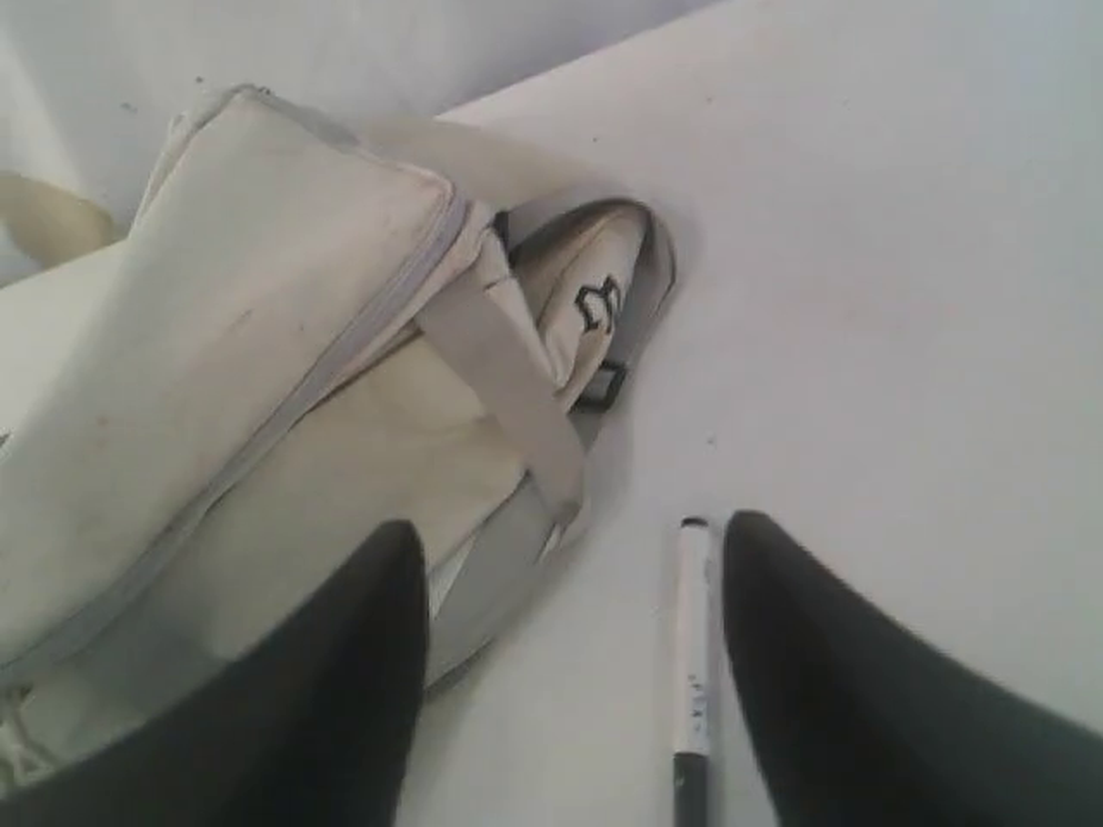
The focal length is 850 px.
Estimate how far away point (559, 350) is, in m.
0.450
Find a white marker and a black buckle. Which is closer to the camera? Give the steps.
White marker: pixel (695, 538), depth: about 40.6 cm
Black buckle: pixel (617, 371), depth: about 47.5 cm
Comparison: 40.6 < 47.5
Closer to the camera: white marker
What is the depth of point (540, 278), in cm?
47.5
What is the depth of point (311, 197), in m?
0.431
